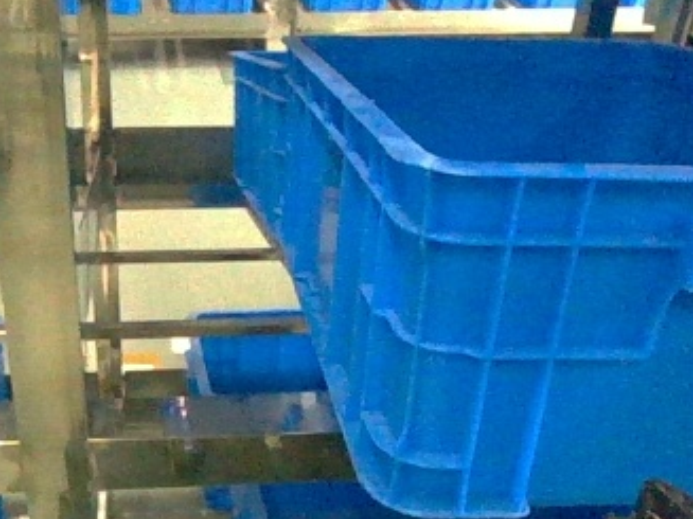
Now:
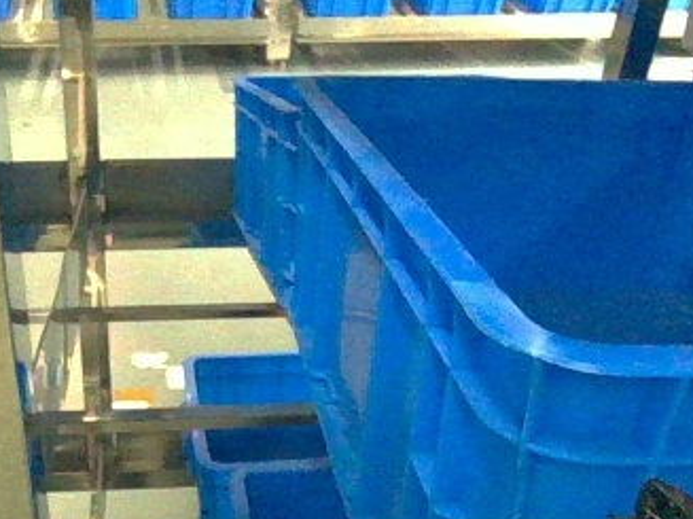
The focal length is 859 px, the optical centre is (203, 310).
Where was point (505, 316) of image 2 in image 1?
[411, 150]
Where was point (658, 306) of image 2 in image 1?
hidden
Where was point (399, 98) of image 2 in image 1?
[373, 54]
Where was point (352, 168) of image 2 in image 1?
[324, 91]
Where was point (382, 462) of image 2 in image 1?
[345, 309]
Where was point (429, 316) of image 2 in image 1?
[370, 177]
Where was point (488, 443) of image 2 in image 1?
[406, 245]
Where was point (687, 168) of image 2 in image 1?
[619, 115]
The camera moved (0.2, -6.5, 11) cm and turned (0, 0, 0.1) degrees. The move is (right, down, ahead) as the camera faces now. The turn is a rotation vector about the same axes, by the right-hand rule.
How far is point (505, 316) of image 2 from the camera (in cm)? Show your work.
Match in image 1: (411, 150)
Lens distortion: small
With the camera's turn undone = (411, 150) rotated by (0, 0, -0.1) degrees = (411, 150)
Parallax in y = 150 - 316 = -166 px
Pixels from centre = 150 - 310 = -160 px
Depth = (focal length × move down - pixels from centre × move ahead) / parallax = (859 × (-6.5) - (-160) × 11) / (-166) = (-5583.5 - (-1760)) / (-166) = -3823.5 / (-166) = 23.0 cm
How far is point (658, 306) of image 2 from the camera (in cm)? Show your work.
Match in image 1: hidden, so can't triangulate
Depth ≈ 63.7 cm
